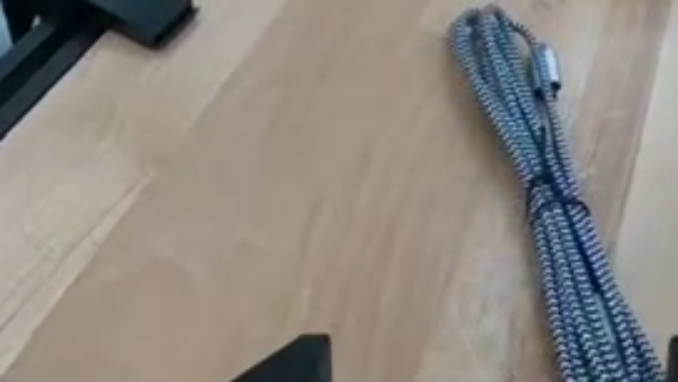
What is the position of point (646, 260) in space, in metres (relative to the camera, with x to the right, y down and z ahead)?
(0.101, 0.023, 0.255)

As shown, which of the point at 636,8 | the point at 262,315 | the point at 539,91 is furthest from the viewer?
the point at 636,8

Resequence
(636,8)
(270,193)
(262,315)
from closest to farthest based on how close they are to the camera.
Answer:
(262,315) → (270,193) → (636,8)

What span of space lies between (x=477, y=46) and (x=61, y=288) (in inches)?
6.37

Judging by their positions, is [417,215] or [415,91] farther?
[415,91]

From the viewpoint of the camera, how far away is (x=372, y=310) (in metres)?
0.23

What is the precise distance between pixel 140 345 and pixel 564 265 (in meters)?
0.12

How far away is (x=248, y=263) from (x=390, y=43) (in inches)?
4.34

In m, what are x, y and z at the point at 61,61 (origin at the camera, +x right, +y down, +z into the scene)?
(-0.088, -0.041, 0.271)

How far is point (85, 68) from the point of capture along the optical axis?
271mm

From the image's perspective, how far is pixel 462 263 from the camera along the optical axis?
244 millimetres

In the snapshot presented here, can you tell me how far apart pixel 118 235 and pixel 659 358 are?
16.1cm

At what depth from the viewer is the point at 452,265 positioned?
0.795 feet

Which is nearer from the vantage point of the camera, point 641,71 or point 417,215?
point 417,215

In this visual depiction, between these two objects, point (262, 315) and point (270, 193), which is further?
point (270, 193)

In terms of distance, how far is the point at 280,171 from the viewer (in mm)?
256

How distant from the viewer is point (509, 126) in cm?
27.0

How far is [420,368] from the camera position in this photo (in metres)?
0.22

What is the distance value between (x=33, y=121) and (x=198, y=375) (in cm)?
9.8

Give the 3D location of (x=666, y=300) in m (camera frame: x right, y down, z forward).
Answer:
(0.104, 0.035, 0.246)

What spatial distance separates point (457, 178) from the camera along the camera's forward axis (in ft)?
0.87

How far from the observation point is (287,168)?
25.7 cm

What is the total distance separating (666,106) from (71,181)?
21.5 centimetres
